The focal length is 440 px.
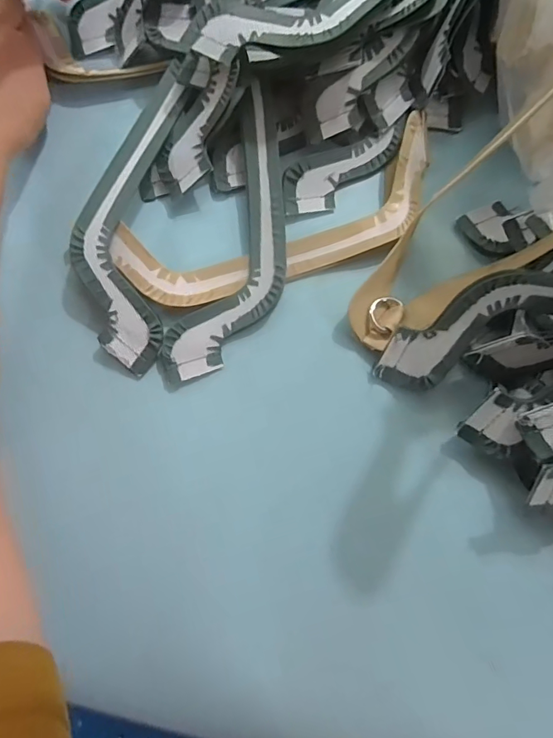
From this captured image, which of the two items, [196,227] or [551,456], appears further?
[196,227]

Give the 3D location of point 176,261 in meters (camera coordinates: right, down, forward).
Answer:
(-0.072, -0.078, 0.305)

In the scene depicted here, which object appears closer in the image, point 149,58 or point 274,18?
point 274,18

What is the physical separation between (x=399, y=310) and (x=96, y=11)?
1.061ft

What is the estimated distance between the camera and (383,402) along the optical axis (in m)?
0.295

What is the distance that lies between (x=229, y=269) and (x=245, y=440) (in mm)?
115

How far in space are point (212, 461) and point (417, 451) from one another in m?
0.130

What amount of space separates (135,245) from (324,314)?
5.36 inches

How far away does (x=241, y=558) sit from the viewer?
27.5 cm

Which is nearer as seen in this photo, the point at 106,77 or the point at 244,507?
the point at 244,507

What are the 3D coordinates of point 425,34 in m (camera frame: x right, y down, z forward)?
(0.104, -0.236, 0.294)

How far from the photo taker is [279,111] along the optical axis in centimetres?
30.4

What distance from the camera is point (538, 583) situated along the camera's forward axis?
0.288m

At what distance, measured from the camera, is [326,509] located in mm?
290

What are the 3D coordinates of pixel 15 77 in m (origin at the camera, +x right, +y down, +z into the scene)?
(-0.176, -0.197, 0.269)

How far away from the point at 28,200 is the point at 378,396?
0.285 metres

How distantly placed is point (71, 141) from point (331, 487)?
1.033 feet

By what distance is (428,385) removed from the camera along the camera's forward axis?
0.282 meters

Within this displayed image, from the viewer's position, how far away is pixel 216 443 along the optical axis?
288mm

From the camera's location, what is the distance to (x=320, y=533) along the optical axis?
28.6 cm

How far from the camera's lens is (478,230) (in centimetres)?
30.6
